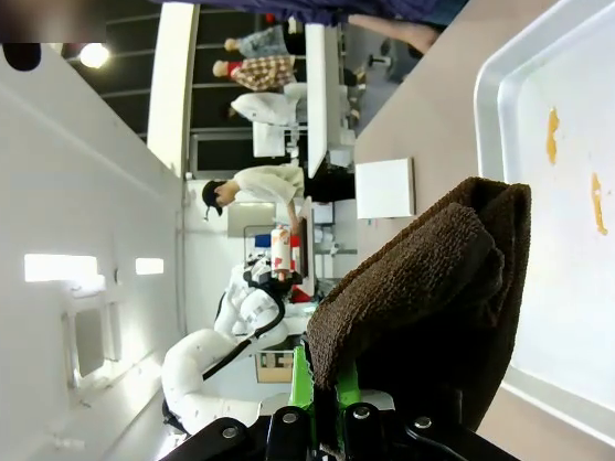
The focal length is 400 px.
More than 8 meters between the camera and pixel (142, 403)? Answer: no
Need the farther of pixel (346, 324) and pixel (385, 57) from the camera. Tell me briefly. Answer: Pixel (385, 57) sits farther back.
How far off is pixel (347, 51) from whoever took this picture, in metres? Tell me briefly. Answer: About 4.0 meters.
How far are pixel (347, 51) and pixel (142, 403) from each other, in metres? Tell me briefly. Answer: Looks like 4.3 meters.
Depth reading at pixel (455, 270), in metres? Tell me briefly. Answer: Its depth is about 0.1 meters.
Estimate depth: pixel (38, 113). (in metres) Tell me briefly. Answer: 2.2 meters from the camera.
